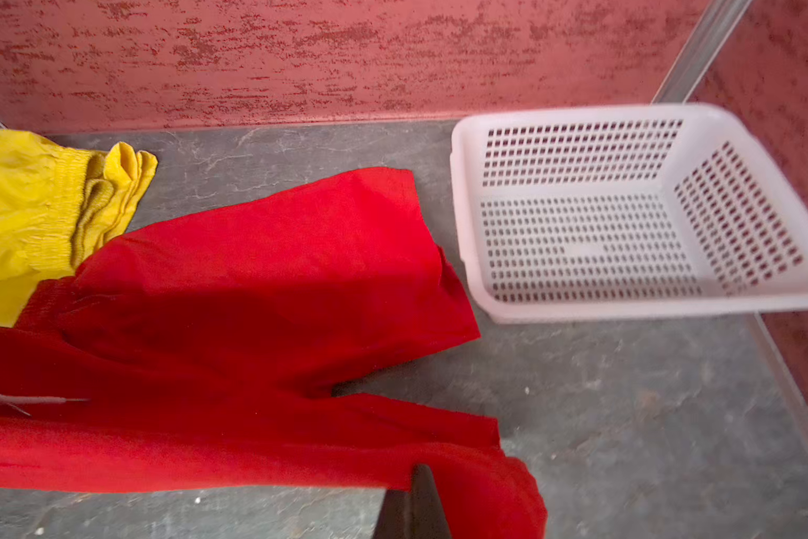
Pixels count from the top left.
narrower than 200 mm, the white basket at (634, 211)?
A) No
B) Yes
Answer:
A
